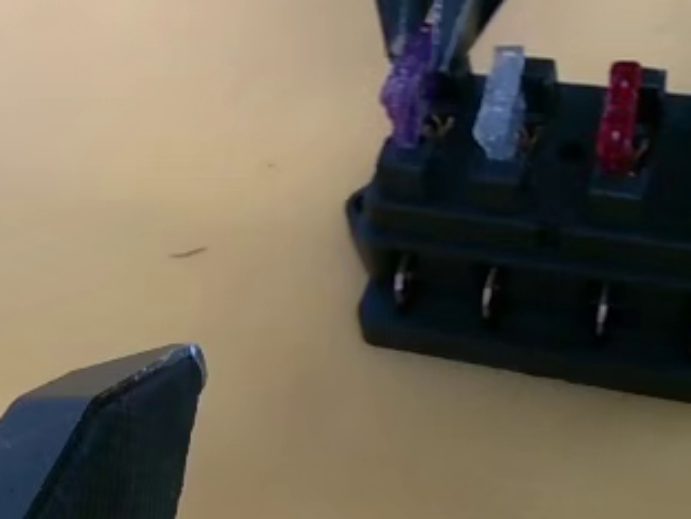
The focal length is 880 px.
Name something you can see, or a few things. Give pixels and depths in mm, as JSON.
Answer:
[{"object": "fuse box", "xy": [574, 245], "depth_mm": 128}]

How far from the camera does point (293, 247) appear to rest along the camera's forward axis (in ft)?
0.561

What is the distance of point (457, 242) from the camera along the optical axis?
0.443 feet

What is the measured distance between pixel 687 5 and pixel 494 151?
97 millimetres

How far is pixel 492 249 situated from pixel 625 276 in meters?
0.020

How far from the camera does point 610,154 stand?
125 mm

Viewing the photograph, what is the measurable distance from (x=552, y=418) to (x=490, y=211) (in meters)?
0.036

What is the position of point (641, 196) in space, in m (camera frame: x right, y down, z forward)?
(0.042, -0.009, 0.122)

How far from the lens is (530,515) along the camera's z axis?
128mm

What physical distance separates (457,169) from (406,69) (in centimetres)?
1.7

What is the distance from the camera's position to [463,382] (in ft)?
0.480

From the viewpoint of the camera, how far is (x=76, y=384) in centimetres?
8.2

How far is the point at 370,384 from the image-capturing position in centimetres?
14.8

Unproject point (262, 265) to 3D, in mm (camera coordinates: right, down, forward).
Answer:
(-16, 1, 169)

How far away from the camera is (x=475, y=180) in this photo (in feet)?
0.424

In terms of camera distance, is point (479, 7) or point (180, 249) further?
point (180, 249)
